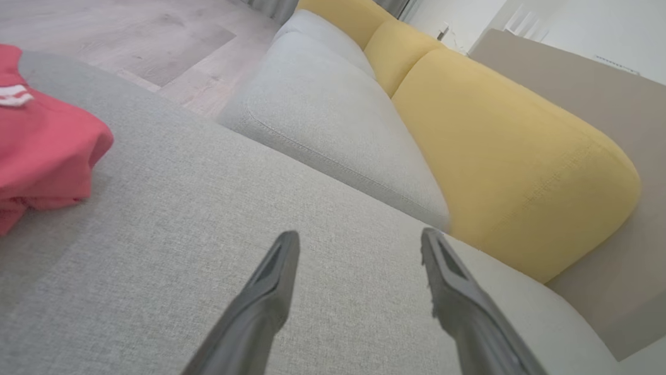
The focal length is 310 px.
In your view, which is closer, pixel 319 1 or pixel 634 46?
pixel 634 46

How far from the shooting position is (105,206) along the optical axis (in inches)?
9.00

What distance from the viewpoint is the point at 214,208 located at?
0.280 meters

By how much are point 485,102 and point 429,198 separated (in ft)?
1.365

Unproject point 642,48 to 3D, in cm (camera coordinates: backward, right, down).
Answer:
(-113.0, 124.2, -56.6)

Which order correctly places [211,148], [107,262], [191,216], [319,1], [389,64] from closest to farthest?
1. [107,262]
2. [191,216]
3. [211,148]
4. [389,64]
5. [319,1]

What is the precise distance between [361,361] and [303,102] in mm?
569

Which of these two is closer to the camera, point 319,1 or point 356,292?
point 356,292

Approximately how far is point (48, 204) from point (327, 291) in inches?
7.94

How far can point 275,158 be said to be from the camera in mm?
432

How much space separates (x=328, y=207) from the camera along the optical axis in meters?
0.380

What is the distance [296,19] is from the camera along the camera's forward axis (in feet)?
6.156

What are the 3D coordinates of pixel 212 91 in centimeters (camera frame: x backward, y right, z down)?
(-137.3, -50.7, -40.4)

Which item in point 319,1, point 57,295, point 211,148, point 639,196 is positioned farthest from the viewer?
point 319,1

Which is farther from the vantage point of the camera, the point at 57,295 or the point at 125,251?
the point at 125,251

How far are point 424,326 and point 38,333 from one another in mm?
282

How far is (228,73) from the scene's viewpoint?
5.289 feet

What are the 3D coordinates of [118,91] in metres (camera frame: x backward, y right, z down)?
(-0.366, -0.239, -0.107)

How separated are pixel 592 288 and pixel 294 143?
0.805m

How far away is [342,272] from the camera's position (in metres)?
0.292

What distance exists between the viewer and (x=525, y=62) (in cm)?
130.0

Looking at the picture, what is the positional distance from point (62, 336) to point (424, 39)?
6.174ft

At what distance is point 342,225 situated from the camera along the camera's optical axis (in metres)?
0.360
